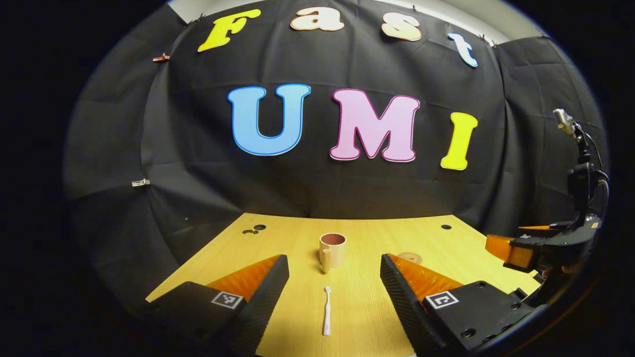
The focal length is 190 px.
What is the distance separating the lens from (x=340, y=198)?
771mm

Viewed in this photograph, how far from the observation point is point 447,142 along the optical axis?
0.636 metres

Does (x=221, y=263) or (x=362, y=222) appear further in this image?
(x=362, y=222)

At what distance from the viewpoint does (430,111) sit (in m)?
0.602

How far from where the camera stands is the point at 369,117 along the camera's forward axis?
0.628 m

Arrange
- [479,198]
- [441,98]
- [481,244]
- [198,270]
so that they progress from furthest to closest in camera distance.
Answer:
[479,198] → [441,98] → [481,244] → [198,270]

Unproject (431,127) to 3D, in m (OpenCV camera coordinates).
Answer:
(0.467, -0.241, 0.624)

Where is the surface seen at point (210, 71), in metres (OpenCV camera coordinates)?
(-0.486, -0.518, 0.567)

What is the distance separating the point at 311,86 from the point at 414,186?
0.631 m

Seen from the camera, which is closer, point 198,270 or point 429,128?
point 198,270

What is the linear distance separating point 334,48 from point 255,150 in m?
0.558

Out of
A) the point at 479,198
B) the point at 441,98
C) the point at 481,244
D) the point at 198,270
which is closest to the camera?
the point at 198,270

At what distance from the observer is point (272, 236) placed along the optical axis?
2.169 feet

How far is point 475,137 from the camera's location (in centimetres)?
60.5

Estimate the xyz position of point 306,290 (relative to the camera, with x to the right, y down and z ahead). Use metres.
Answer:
(-0.036, 0.318, 0.379)

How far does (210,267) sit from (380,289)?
48.3 centimetres

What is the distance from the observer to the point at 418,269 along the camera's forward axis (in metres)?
0.106

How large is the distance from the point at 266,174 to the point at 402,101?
25.27 inches

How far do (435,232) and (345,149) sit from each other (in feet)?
1.807

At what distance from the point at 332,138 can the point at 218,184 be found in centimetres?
54.8

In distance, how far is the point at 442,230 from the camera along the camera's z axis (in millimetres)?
641

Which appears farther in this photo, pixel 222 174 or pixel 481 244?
pixel 222 174

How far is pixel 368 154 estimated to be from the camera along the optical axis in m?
0.680
